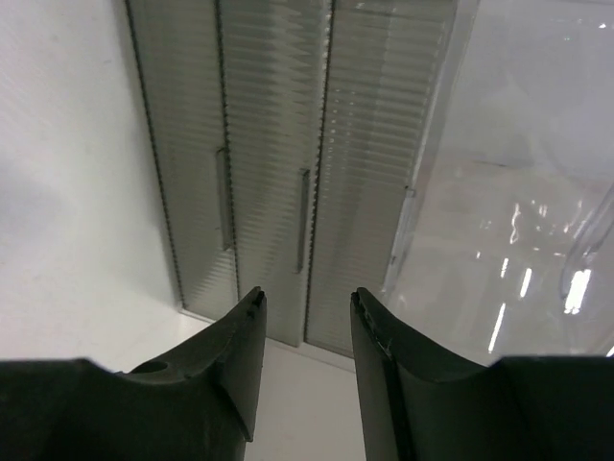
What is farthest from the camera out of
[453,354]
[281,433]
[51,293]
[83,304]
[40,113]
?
[281,433]

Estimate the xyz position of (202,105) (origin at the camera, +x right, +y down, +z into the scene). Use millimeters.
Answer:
(-58, -68, 201)

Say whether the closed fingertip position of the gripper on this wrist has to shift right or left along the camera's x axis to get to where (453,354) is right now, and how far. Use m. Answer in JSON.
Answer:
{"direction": "right", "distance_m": 0.032}

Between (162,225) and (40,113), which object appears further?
(162,225)

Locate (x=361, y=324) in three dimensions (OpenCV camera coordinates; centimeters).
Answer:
(1.4, 2.6, 10.6)

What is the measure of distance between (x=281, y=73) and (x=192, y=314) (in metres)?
0.22

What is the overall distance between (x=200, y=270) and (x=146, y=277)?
3.7 centimetres

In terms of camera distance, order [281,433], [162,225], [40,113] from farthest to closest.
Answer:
[281,433] > [162,225] > [40,113]

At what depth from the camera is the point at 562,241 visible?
0.52 meters

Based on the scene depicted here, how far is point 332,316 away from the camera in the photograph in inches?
10.54

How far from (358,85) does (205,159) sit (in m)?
0.10

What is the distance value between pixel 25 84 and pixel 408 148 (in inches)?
6.57

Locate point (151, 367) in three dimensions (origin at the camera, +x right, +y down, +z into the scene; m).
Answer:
(-0.030, 0.025, 0.070)

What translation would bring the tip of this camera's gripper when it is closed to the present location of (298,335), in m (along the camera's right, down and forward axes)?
(-0.008, 0.055, 0.141)

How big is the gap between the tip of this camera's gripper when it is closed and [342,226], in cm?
8.0

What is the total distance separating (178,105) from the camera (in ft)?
0.67

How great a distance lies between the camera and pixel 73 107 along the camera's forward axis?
17.3cm

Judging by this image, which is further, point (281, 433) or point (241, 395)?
point (281, 433)

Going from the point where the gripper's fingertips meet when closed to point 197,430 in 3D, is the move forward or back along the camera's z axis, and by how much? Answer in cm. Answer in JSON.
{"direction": "back", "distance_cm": 9.1}

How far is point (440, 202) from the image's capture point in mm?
566

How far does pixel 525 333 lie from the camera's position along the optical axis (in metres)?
0.58

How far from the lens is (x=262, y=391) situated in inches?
20.00

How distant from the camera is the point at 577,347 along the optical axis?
0.53 metres

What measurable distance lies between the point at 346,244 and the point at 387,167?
0.06 meters

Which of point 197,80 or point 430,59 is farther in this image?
point 197,80

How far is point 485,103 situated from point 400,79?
37.6 cm

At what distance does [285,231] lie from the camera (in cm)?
23.4
